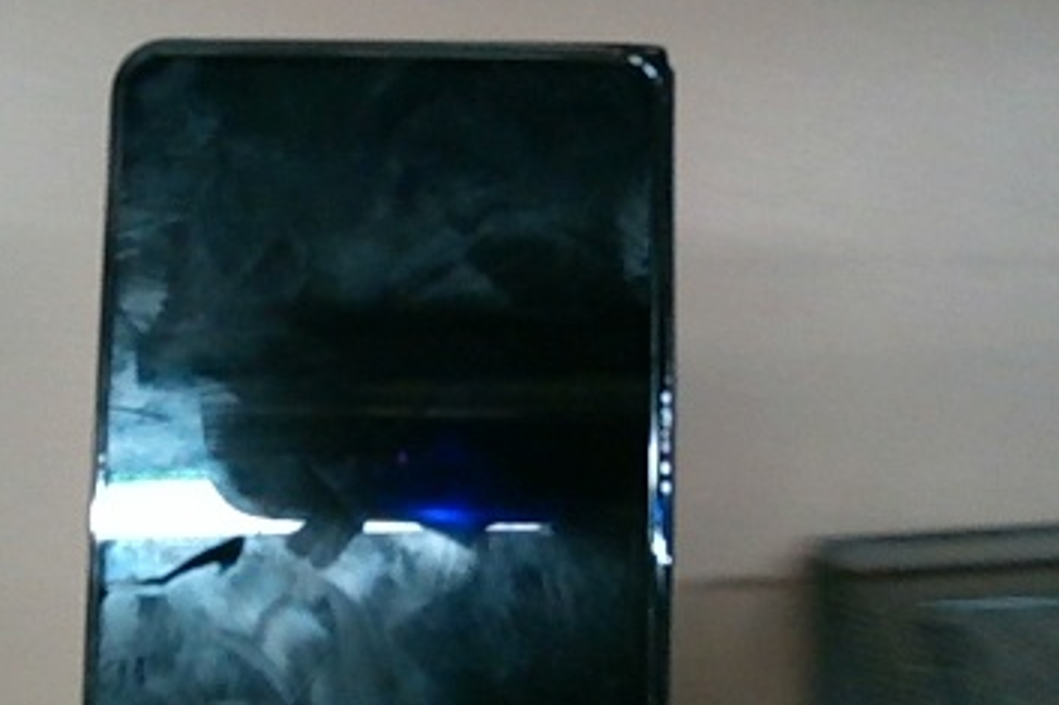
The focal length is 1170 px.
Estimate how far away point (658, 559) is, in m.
0.140
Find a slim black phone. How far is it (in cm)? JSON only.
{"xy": [379, 514], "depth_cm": 13.7}
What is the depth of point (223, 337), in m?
0.139
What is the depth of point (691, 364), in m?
0.354
